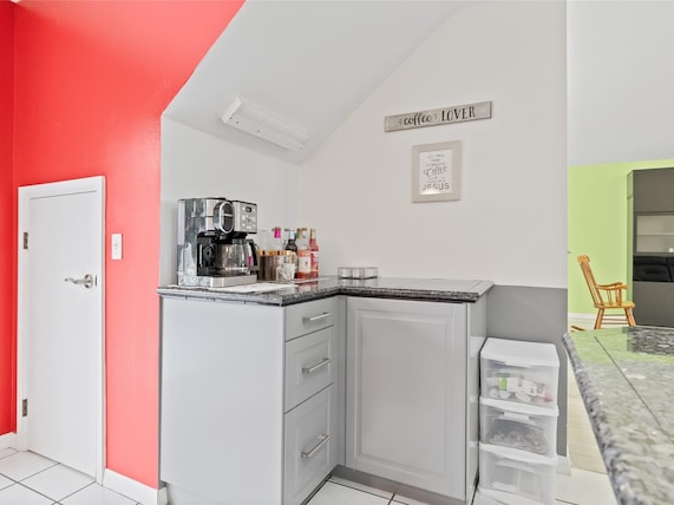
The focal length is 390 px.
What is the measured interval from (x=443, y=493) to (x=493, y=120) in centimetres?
202

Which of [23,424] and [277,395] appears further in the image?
[23,424]

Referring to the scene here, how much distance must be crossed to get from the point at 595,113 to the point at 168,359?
4.18m

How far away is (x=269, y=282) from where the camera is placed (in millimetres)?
2217

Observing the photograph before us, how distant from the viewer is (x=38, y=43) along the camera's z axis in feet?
8.15

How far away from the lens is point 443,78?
245cm

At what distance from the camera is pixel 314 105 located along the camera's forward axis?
2479mm

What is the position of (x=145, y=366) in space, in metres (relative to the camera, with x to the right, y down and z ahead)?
(-0.96, 0.57, 1.99)

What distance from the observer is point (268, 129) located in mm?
2350

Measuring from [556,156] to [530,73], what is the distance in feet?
1.68

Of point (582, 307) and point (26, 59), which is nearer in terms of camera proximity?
point (26, 59)

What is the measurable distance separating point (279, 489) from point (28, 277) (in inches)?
82.6

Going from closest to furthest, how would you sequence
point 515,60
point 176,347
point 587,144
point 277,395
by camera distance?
point 277,395 < point 176,347 < point 515,60 < point 587,144

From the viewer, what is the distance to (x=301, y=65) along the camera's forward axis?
2.18m

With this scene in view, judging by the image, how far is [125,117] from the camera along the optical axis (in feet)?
6.87

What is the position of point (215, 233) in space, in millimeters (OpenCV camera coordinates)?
(-569, -92, 1852)

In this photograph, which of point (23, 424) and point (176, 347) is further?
point (23, 424)

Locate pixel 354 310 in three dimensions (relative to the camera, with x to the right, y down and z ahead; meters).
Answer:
(0.09, 0.30, 1.97)

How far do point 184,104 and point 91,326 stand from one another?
51.7 inches

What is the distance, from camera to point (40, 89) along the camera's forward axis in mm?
2474

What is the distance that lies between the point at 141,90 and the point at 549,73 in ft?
7.29

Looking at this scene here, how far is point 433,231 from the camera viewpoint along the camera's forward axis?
2.47 meters

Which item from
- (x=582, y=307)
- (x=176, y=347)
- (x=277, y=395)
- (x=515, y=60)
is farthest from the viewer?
(x=582, y=307)
